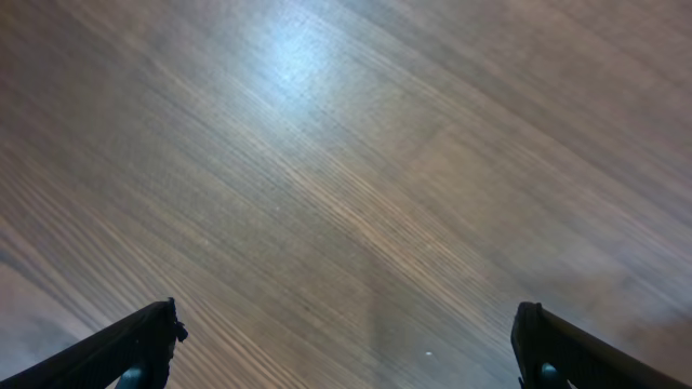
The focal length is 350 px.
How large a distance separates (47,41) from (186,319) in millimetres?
251

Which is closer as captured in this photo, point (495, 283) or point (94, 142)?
point (495, 283)

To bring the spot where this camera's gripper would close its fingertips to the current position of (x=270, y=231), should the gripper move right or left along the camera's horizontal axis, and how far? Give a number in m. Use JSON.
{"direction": "left", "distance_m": 0.058}

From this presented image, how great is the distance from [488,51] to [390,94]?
71mm

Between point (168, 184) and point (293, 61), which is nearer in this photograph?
point (293, 61)

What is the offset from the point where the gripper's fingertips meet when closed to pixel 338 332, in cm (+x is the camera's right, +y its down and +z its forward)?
(-0.5, 7.3, 17.8)

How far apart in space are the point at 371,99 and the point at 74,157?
248 mm

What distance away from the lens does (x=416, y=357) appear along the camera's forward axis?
0.267 m

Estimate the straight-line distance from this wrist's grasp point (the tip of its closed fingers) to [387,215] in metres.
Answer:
0.167

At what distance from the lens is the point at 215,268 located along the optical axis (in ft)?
0.921

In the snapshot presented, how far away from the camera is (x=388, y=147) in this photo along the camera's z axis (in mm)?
253

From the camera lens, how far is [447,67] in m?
0.242

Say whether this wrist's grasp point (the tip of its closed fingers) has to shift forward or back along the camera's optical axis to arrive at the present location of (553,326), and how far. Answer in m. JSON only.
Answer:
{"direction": "back", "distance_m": 0.018}

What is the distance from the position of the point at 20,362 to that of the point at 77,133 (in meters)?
0.221

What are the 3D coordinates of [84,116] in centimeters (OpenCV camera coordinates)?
(-21.2, -6.4, 28.1)

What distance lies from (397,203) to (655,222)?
175mm

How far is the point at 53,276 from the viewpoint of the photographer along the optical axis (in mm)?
302

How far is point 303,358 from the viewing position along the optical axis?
0.280m

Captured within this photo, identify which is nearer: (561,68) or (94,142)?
(561,68)

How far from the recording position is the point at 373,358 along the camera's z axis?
0.272m

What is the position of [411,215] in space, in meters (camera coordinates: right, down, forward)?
(0.047, 0.015, 0.256)

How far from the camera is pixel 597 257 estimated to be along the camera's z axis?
24.3 cm

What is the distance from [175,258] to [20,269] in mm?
150

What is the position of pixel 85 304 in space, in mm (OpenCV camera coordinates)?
(-226, 94, 301)

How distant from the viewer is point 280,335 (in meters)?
0.280
